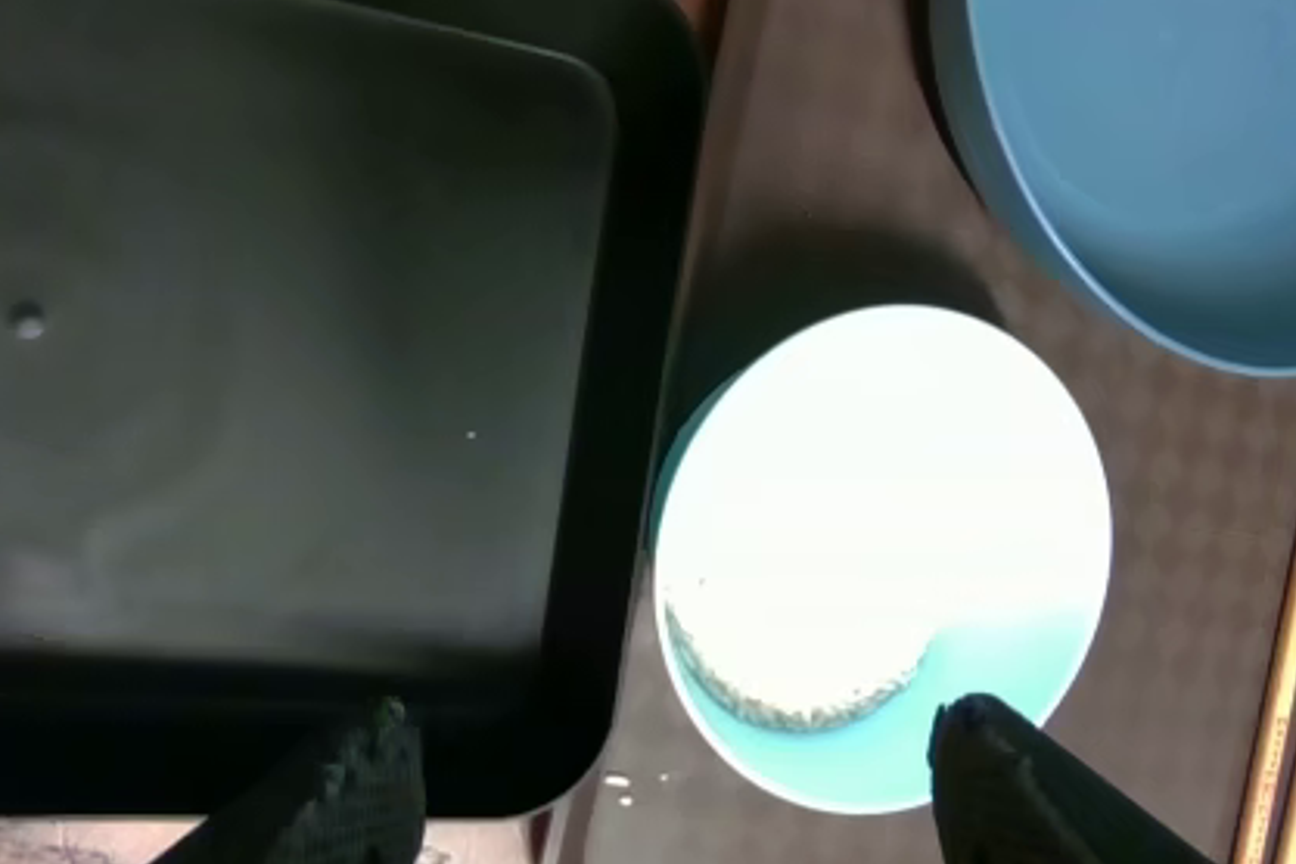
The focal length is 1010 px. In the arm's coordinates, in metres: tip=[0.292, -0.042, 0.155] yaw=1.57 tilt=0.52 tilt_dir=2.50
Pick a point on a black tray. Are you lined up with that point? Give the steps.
Black tray: at (216, 122)
Where the gripper would land: (452, 498)
Error right in the picture: about -0.052 m
Error up in the picture: about 0.088 m
Picture right, in the arm's axes = (cos(yaw), sin(yaw)) = (cos(1.57), sin(1.57)) = (0.001, 1.000)
Picture up, in the arm's axes = (-sin(yaw), cos(yaw)) = (-1.000, 0.001)
Move = error right * picture right + error up * picture up = -0.052 * (0.001, 1.000) + 0.088 * (-1.000, 0.001) = (-0.088, -0.052) m
Goal = tip + move = (0.292, -0.042) + (-0.088, -0.052) = (0.204, -0.094) m
Distance to move = sqrt((-0.088)^2 + (-0.052)^2) = 0.102 m
Lined up (within 0.02 m)? 0.102 >= 0.02, so no
